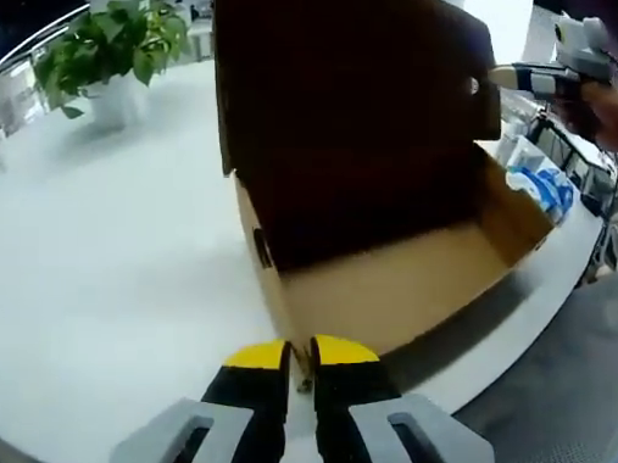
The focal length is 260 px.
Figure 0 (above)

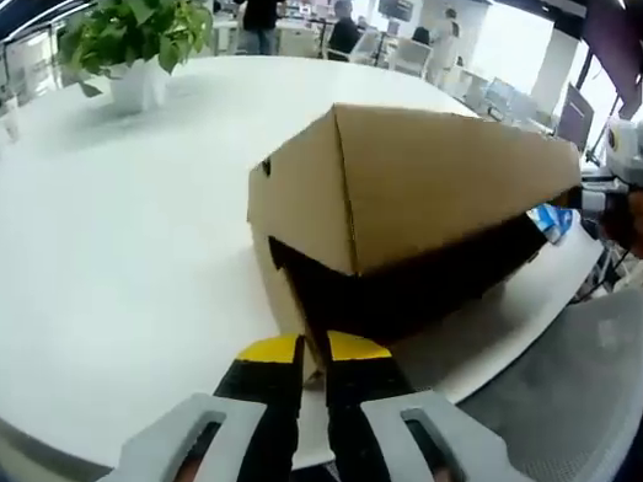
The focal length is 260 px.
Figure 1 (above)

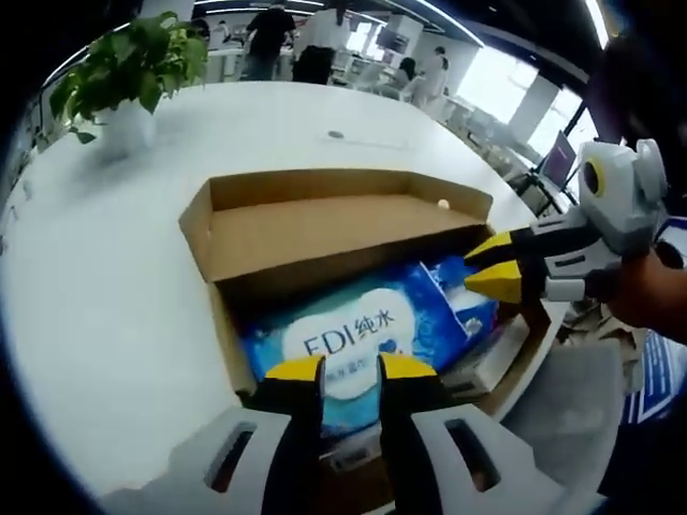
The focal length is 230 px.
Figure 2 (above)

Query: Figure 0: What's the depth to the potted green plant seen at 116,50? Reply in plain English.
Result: The depth is 27.5 cm.
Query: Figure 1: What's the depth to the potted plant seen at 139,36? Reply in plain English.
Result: About 26.7 cm.
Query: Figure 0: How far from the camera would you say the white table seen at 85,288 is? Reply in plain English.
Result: Approximately 19.7 cm.
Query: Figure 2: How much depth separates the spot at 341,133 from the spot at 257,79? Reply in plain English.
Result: Approximately 133.8 cm.
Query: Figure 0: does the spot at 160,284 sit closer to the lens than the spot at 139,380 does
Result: No.
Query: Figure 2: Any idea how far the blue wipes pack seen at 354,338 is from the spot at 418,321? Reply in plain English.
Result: roughly 6.0 cm
